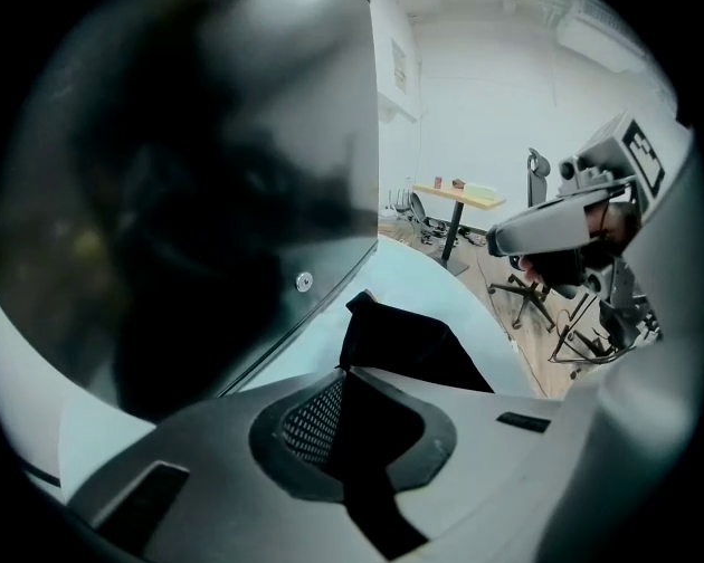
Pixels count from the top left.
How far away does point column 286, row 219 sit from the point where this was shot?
It's about 12.9 cm away.

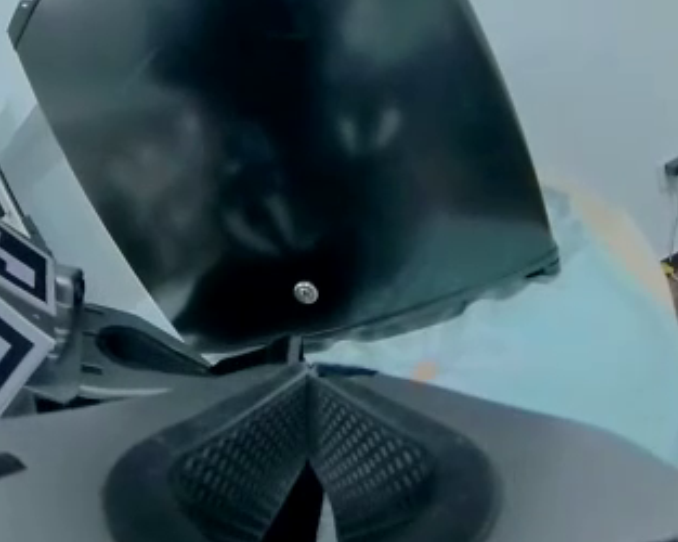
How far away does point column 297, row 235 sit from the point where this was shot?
It's about 26.0 cm away.

